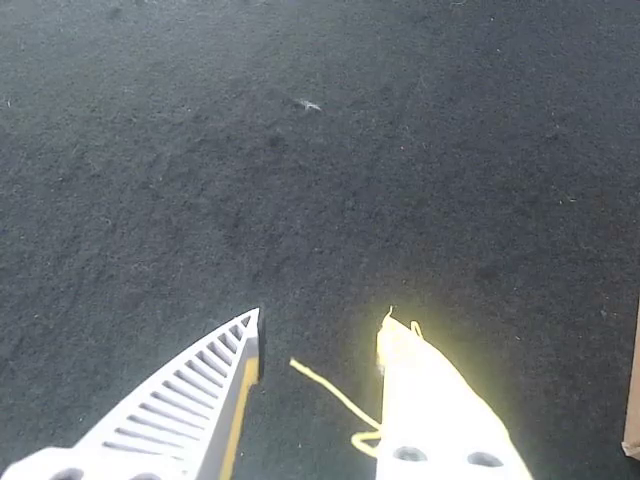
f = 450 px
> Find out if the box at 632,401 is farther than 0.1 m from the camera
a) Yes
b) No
a)
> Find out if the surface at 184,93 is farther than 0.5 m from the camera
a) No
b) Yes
a)
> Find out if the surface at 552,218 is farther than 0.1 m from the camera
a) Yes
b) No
a)
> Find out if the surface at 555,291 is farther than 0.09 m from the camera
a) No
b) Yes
b)
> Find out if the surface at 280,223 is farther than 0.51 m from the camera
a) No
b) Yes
a)
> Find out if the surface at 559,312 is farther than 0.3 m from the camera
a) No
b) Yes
a)
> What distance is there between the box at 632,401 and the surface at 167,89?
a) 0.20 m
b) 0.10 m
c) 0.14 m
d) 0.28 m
d)
